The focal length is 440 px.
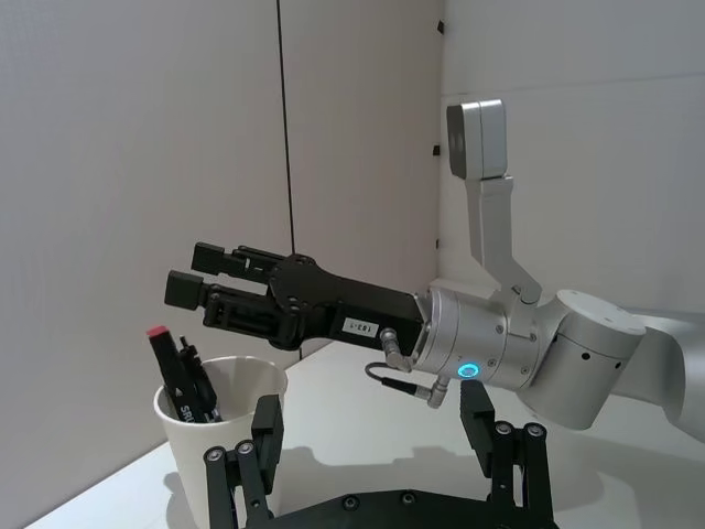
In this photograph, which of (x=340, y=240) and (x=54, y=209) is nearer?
(x=54, y=209)

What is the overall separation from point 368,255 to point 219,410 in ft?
1.222

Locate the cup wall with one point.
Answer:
(227,440)

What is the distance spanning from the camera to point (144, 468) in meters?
0.383

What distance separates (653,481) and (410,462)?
0.205 metres

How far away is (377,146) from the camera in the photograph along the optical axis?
639 mm

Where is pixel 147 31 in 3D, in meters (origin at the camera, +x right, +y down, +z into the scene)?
(-0.169, -0.185, 0.350)

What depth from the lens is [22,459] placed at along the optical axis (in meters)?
0.321

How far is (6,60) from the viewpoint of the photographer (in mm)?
280

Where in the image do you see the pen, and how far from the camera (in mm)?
(169, 355), 278 mm

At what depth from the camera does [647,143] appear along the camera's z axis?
605 mm

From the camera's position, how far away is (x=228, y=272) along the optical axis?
30.2 centimetres

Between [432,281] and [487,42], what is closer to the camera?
[487,42]

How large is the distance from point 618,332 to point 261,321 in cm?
20.9

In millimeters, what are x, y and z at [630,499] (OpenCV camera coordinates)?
(222, 194, 346)

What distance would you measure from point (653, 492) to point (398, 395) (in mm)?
242

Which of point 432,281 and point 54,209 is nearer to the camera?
point 54,209

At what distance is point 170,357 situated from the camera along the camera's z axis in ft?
0.915

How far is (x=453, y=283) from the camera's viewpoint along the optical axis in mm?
849
